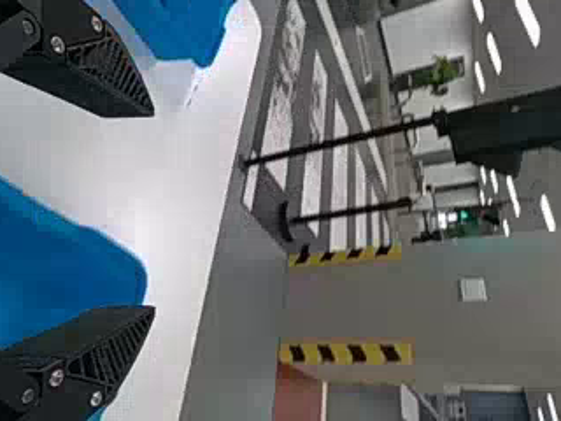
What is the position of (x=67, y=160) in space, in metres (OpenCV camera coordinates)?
(-0.215, -0.050, 0.385)

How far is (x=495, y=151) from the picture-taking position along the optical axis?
1.775 meters

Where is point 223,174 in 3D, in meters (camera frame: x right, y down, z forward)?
(-0.097, -0.062, 0.656)

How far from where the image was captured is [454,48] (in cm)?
658.8

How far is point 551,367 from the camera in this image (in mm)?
1877

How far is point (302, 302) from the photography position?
2.441m

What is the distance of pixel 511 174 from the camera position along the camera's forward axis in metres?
1.916

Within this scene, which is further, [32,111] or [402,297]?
[402,297]

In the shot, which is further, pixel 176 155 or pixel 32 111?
pixel 176 155

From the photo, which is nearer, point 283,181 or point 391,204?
point 391,204

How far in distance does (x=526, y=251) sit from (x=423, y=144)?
20.287ft

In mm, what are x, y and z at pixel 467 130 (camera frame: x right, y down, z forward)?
(900, -385, 1808)

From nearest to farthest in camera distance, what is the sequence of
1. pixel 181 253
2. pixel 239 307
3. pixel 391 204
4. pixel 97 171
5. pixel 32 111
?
pixel 32 111
pixel 97 171
pixel 181 253
pixel 239 307
pixel 391 204

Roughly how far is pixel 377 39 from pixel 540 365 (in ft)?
20.650

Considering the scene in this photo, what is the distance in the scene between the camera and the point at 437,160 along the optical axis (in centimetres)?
771.1

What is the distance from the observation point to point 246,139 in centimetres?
240.6

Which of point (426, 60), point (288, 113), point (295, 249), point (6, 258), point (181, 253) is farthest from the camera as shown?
point (426, 60)

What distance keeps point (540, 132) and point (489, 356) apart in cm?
110.1

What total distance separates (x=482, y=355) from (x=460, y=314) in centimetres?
22.1

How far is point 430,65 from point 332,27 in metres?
2.796

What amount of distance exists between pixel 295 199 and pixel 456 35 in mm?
5405

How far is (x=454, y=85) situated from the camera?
22.618 feet

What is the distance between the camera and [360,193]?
16.824 feet
